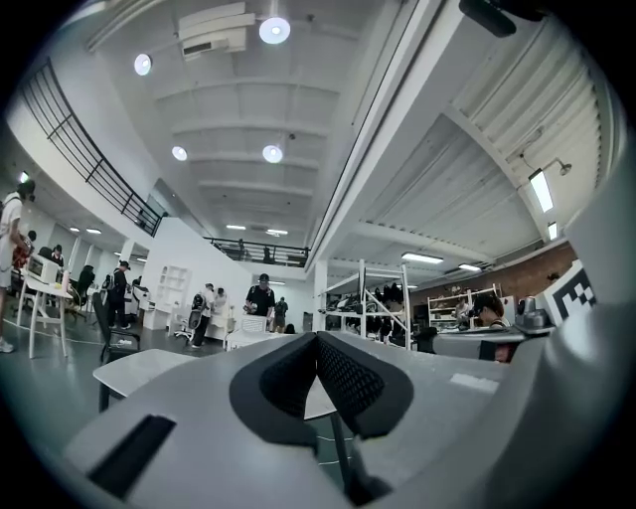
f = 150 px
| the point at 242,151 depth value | 4.59 m |
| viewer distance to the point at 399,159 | 1.10 m |
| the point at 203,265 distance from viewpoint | 3.89 m |
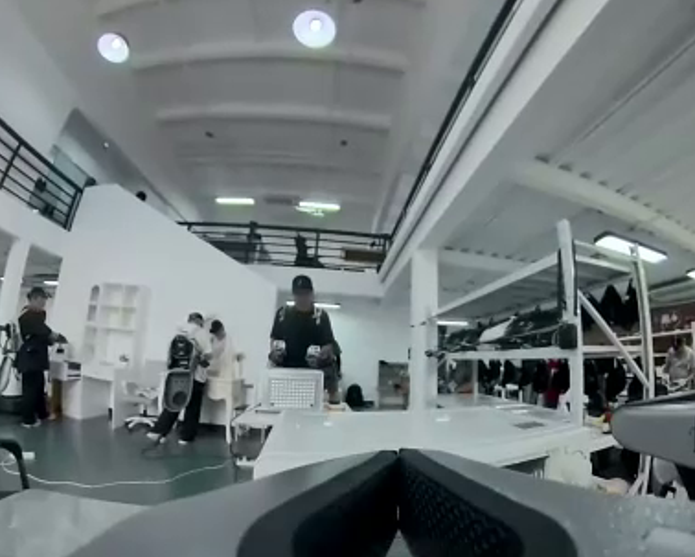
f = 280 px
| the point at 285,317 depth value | 2.51 m |
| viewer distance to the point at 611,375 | 1.13 m |
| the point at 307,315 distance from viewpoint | 2.51 m |
